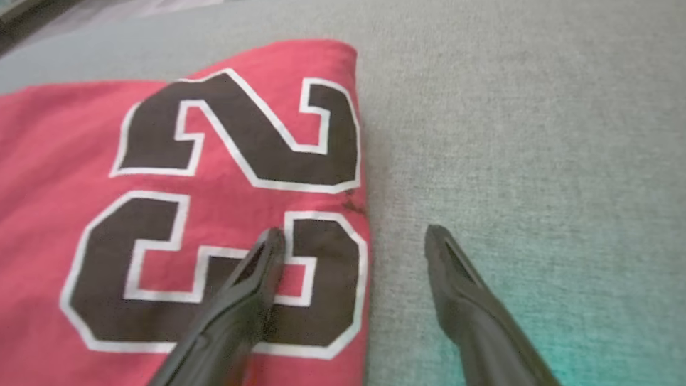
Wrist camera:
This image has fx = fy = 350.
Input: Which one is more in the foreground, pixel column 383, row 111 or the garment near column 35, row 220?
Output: The garment near column 35, row 220 is the nearer one.
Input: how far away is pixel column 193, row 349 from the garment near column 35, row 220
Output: Roughly 3.4 inches in a straight line.
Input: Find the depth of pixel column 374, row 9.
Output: Approximately 9.3 inches.
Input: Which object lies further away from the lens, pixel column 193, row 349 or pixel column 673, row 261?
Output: Pixel column 673, row 261 is further away.
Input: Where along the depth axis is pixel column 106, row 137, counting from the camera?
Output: That's 4.8 inches.
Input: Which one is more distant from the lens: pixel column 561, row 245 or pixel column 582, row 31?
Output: I think pixel column 582, row 31.
